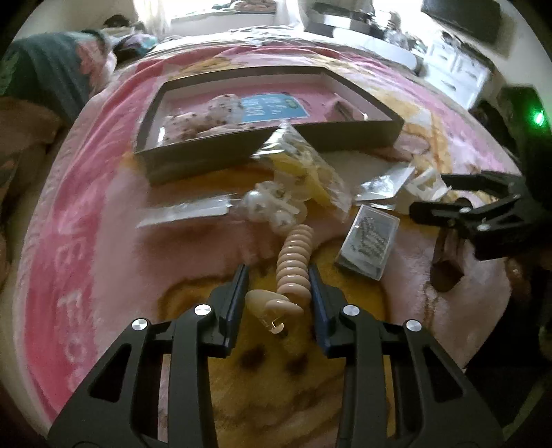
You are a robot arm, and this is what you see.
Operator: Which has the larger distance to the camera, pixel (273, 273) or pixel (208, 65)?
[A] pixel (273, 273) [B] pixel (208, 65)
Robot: [B]
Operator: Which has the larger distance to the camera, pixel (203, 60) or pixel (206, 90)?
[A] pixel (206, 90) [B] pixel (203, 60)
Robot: [B]
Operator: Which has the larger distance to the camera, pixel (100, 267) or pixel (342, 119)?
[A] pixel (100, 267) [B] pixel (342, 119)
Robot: [B]
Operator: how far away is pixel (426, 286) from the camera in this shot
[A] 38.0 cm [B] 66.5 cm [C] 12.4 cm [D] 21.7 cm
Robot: [C]
